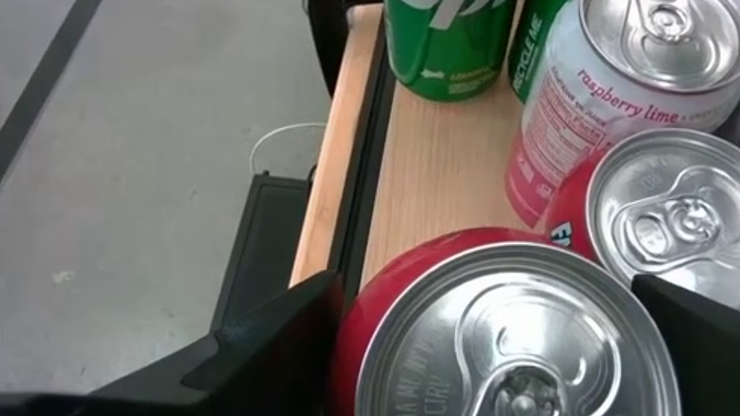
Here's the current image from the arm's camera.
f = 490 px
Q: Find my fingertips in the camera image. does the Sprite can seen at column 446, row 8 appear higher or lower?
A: higher
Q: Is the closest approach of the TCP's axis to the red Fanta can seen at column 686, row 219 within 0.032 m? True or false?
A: false
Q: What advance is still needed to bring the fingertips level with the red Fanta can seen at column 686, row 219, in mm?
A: 16 mm
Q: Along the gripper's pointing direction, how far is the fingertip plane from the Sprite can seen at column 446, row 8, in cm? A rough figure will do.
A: 12 cm
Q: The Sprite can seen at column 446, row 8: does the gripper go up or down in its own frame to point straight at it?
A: up
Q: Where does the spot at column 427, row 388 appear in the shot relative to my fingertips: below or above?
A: below
